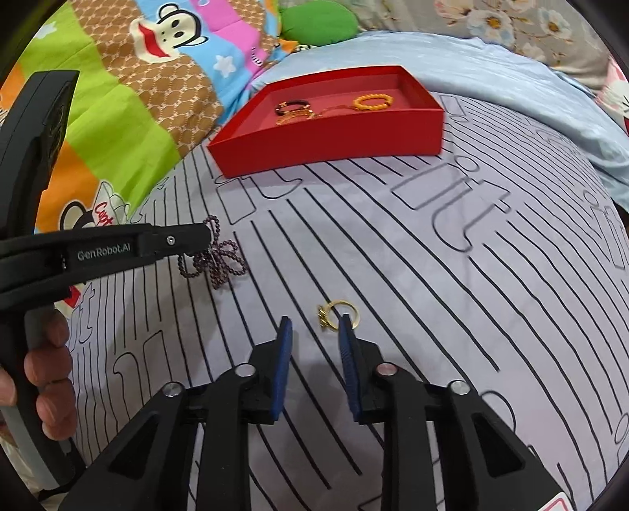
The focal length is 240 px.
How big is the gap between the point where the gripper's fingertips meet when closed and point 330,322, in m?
0.014

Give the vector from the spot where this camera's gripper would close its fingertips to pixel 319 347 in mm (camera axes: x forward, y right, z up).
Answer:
(6, 1, -11)

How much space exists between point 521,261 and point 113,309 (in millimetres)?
376

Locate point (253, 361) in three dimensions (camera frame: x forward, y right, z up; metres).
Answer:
(0.085, -0.023, -0.036)

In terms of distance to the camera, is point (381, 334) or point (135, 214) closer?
point (381, 334)

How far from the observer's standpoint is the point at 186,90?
32.6 cm

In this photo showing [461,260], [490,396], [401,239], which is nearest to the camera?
[490,396]

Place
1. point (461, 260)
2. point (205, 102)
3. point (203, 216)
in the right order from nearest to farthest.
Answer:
point (461, 260) < point (203, 216) < point (205, 102)

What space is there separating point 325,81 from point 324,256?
352 millimetres

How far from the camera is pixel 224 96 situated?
39.8cm

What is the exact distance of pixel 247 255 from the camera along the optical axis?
7.38 inches

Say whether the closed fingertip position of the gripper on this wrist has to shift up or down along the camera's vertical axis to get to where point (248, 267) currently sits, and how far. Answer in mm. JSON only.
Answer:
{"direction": "up", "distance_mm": 35}

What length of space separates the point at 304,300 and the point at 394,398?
0.099 meters

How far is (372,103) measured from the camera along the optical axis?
0.988ft

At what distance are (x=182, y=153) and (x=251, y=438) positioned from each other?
438 millimetres

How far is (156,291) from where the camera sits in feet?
0.631

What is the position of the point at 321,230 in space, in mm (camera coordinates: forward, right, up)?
(182, 4, 25)

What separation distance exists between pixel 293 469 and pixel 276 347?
77 millimetres

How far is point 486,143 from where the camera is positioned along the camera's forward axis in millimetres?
202

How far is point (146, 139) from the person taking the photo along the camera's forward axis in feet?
1.008

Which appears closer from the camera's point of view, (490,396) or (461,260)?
(490,396)

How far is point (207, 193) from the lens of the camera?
25.5cm

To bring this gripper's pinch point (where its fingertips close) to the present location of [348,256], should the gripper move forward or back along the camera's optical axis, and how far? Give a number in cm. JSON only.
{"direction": "forward", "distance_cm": 3.5}

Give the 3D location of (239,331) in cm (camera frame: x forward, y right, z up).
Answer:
(15.3, -5.1, -4.4)

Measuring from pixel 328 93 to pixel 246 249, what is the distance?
1.115 ft

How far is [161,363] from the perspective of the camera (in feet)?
0.491

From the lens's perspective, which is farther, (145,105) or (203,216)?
(145,105)
